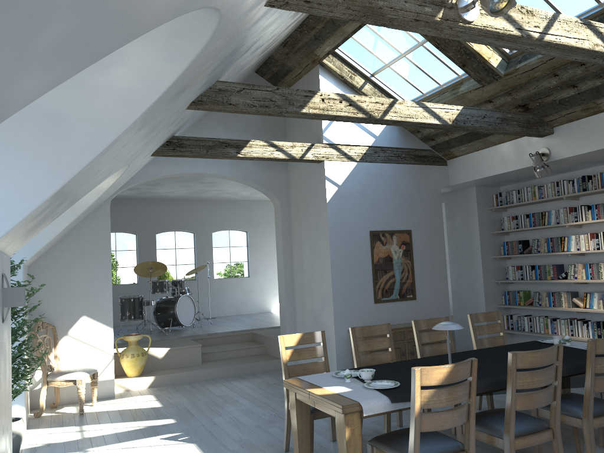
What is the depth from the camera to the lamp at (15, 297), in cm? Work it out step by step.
Edges: (3, 272), (3, 322)
Real span parallel to the image plane ≈ 33.5 cm
Apparent span = 322 − 272 = 50 px
Focal length ≈ 520 px
Distance = focal length × real span / apparent span = 520 × 33.5 / 50 = 348.4 cm
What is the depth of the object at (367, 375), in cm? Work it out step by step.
Edges: (357, 372), (375, 372)
Real span parallel to the image plane ≈ 12.7 cm
Apparent span = 375 − 357 = 18 px
Distance = focal length × real span / apparent span = 520 × 12.7 / 18 = 366.9 cm
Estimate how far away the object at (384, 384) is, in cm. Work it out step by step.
Edges: (364, 384), (400, 384)
Real span parallel to the image plane ≈ 25.3 cm
Apparent span = 400 − 364 = 36 px
Distance = focal length × real span / apparent span = 520 × 25.3 / 36 = 365.4 cm
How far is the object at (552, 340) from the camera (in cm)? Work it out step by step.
Edges: (539, 340), (568, 340)
Real span parallel to the image plane ≈ 27.9 cm
Apparent span = 568 − 539 = 29 px
Distance = focal length × real span / apparent span = 520 × 27.9 / 29 = 500.3 cm
